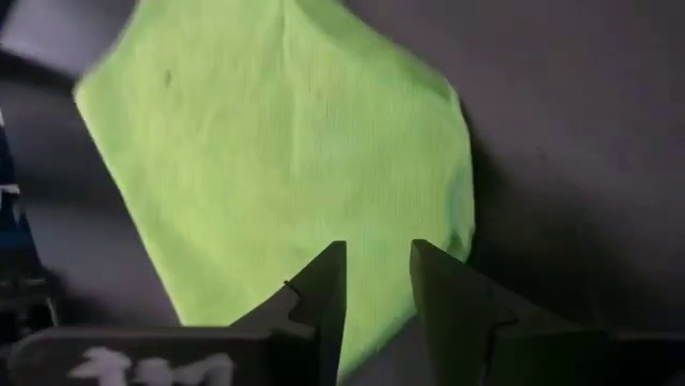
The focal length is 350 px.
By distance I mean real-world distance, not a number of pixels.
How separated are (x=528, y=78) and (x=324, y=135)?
93 mm

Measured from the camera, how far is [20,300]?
32.3cm

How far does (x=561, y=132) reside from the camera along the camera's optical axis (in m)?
0.13

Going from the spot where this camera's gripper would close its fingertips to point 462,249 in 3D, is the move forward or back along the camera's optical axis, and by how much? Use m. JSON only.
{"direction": "forward", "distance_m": 0.034}

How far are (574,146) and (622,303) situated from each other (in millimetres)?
57

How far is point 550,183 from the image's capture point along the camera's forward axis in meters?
0.13

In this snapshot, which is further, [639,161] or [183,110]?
[183,110]

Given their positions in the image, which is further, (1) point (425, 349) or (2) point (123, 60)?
(2) point (123, 60)

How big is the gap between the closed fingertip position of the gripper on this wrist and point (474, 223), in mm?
56

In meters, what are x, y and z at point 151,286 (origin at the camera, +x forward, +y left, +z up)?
(0.258, 0.144, -0.069)

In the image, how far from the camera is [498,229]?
139mm

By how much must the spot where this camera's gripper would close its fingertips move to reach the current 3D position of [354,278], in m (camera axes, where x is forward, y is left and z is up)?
(0.058, 0.005, -0.021)

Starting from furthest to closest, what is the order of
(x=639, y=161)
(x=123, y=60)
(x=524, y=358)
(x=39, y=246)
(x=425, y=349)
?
(x=39, y=246) → (x=123, y=60) → (x=425, y=349) → (x=639, y=161) → (x=524, y=358)

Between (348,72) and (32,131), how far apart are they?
425 millimetres

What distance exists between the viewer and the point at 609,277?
0.12 meters

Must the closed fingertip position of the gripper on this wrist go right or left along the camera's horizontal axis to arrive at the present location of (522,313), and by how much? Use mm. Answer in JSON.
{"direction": "right", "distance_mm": 21}

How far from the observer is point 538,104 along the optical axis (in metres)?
0.13

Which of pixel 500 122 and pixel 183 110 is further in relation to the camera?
pixel 183 110

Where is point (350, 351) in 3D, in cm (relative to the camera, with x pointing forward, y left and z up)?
(16.7, -0.3, -7.5)

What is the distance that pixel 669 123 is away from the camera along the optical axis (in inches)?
4.47

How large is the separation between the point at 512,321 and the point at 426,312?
0.03m

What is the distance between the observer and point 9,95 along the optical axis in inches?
17.33

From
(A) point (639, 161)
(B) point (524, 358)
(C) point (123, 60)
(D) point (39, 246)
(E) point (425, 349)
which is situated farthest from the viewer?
(D) point (39, 246)

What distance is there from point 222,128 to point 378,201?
11.8 centimetres

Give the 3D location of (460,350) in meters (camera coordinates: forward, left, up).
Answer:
(0.070, -0.024, -0.031)

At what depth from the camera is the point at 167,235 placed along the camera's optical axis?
0.24 meters

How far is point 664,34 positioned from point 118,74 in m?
0.35
